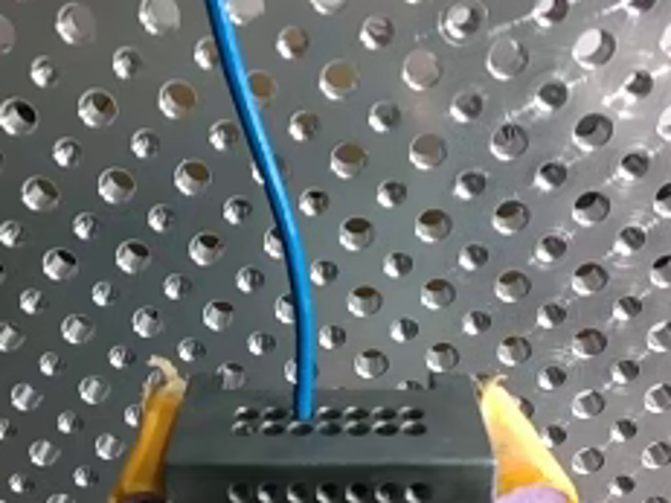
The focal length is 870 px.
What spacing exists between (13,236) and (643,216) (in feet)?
0.547

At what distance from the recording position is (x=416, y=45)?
0.695ft

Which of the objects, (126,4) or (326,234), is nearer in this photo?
(126,4)

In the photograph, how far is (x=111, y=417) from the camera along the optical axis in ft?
0.835

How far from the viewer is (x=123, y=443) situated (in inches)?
10.15

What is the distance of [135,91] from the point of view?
0.709 feet

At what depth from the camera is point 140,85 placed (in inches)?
8.48

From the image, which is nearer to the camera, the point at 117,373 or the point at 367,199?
the point at 367,199

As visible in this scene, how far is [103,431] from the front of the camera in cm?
25.7

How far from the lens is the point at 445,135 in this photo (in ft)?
0.725

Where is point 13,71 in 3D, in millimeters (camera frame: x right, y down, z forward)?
(-78, -44, 214)

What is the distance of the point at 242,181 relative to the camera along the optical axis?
225mm

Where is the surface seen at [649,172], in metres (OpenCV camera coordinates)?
(0.079, -0.020, 0.225)

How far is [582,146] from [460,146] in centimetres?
3.0

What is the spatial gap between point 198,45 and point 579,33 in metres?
0.090

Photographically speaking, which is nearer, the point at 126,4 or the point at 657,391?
the point at 126,4

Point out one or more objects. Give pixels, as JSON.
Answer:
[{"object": "blue cable", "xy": [277, 199]}]

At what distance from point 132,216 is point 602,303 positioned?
0.129 m
